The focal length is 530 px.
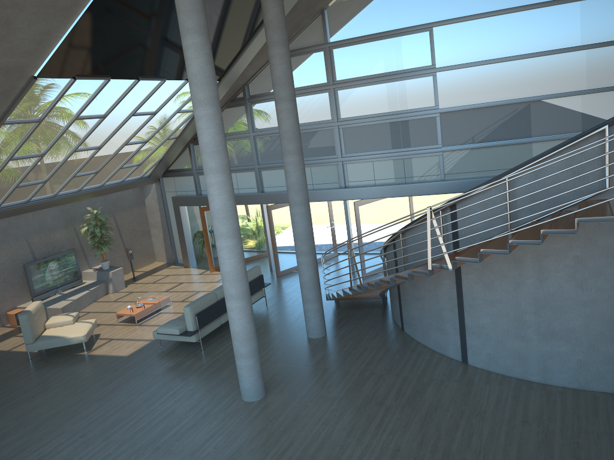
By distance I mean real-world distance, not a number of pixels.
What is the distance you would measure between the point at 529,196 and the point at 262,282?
21.9 ft

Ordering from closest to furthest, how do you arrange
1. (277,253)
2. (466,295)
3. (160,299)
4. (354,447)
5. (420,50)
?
(354,447), (466,295), (420,50), (160,299), (277,253)

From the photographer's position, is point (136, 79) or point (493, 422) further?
point (136, 79)

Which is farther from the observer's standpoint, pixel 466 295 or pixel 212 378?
pixel 212 378

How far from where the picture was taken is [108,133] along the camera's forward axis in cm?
1179

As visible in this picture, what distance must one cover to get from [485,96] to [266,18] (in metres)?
5.38

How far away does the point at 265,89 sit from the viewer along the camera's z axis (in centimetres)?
1381

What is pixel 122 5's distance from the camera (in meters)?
7.96

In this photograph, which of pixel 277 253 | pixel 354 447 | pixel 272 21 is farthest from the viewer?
pixel 277 253

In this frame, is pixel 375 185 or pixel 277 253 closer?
pixel 375 185

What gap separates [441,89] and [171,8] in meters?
6.16

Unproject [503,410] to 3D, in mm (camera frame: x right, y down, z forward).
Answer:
(2574, 2362, 6948)

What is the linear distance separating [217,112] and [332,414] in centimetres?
446

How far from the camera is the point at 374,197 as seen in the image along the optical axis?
1283 cm

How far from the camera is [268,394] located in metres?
8.18

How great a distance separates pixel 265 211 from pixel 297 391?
7.35 m

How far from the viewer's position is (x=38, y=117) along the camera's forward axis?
31.1ft

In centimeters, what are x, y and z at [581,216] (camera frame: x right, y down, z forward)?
(293, -14, 567)

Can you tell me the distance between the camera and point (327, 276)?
45.6ft

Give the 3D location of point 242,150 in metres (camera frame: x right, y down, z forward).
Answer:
(-1.78, -2.19, 14.68)

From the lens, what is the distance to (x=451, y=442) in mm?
6440

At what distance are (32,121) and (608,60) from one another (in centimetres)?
1123

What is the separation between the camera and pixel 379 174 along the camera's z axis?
42.5 ft
